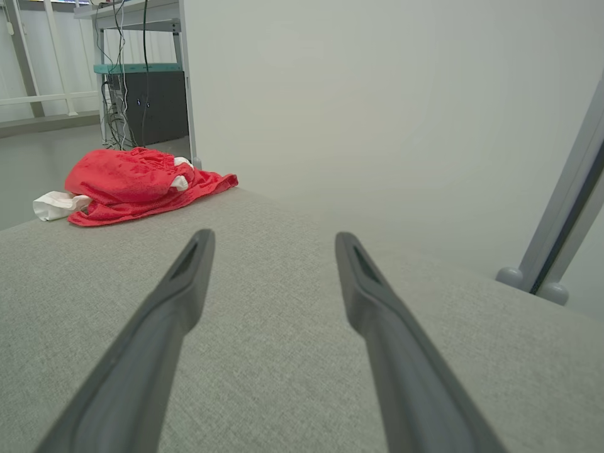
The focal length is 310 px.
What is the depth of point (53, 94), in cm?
218.1
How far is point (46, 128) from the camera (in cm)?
217.7
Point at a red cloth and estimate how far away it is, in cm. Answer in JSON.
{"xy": [124, 178], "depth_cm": 41.8}
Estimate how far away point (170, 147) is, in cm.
188.2
